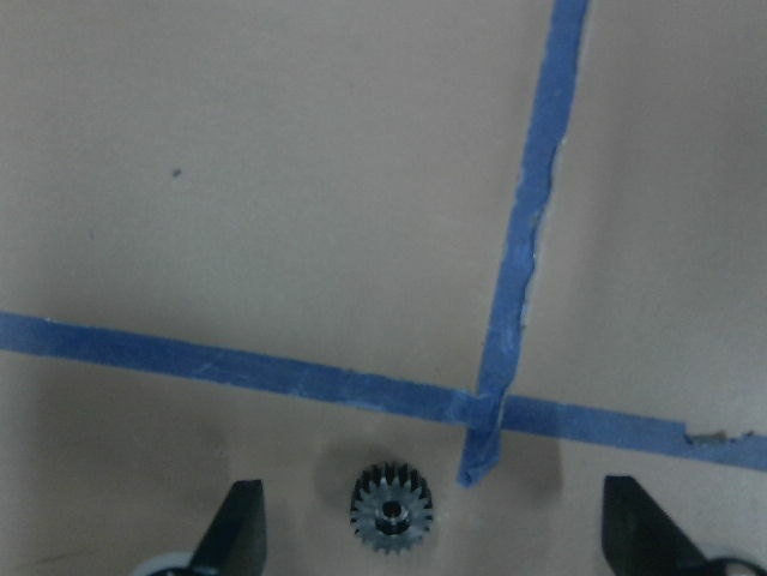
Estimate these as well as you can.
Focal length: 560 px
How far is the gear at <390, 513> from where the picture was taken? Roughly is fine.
Looks like 15 cm.
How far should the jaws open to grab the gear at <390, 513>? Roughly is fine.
Around 2 cm, I'd say.
